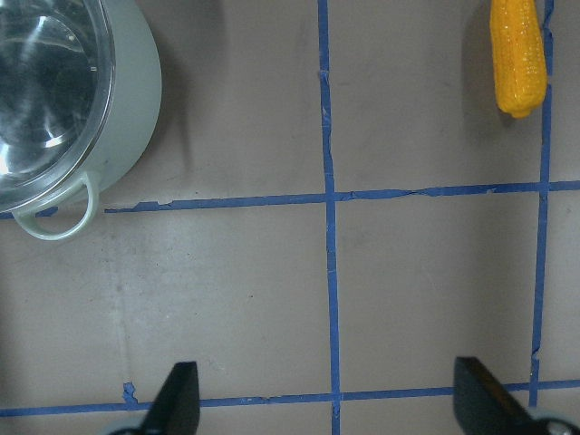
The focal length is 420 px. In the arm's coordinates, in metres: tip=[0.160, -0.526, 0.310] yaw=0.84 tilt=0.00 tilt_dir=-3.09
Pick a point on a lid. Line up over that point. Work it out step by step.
Lid: at (55, 41)
Spot straight below the gripper: (304, 245)
Error right in the picture ≈ -0.229 m
Error up in the picture ≈ 0.203 m
Picture right, in the arm's axes = (cos(yaw), sin(yaw)) = (cos(0.84), sin(0.84)) = (0.667, 0.745)
Picture up, in the arm's axes = (-sin(yaw), cos(yaw)) = (-0.745, 0.667)
Move = error right * picture right + error up * picture up = -0.229 * (0.667, 0.745) + 0.203 * (-0.745, 0.667) = (-0.304, -0.035) m
Goal = tip + move = (0.160, -0.526) + (-0.304, -0.035) = (-0.144, -0.561) m
Length of the move = sqrt((-0.304)^2 + (-0.035)^2) = 0.306 m
Lined up before the move (within 0.02 m)? 0.306 >= 0.02, so no
